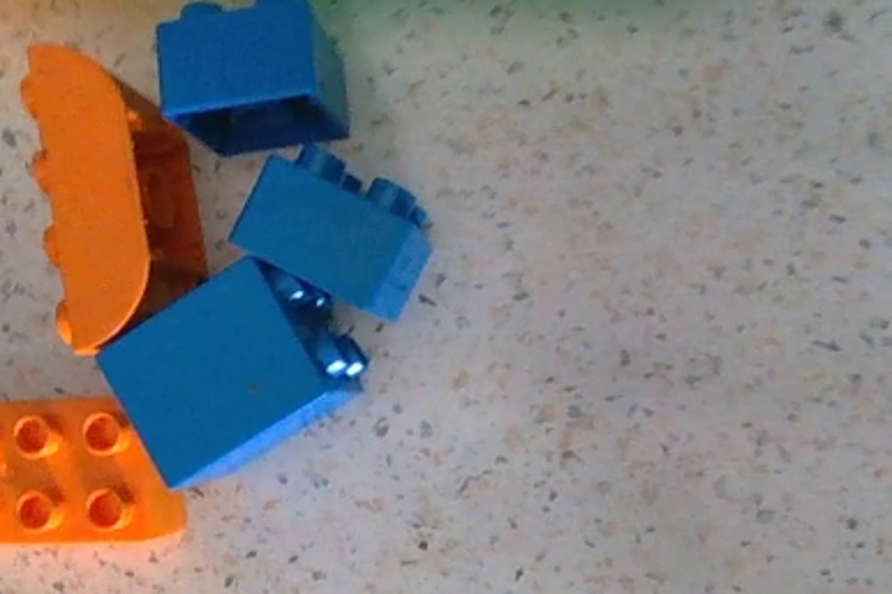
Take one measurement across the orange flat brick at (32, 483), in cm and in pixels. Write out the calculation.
Real span: about 3.1 cm
Endpoints: (31, 401), (34, 546)
Span in the image = sqrt((34 - 31)^2 + (546 - 401)^2) = 145 px
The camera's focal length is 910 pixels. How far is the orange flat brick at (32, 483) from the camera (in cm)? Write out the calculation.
Distance from the camera = focal length * real span / span in the image = 910 * 3.1 / 145 = 19.5 cm
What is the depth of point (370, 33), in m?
0.20
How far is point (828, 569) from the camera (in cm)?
19.0
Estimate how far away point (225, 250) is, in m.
0.21
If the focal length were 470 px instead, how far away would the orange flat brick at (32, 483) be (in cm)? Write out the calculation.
Distance from the camera = focal length * real span / span in the image = 470 * 3.1 / 145 = 10.0 cm
